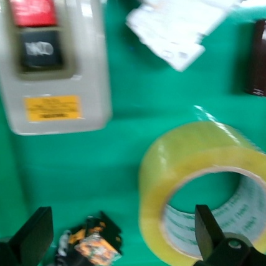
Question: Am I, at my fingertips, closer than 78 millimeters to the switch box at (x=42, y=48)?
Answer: nope

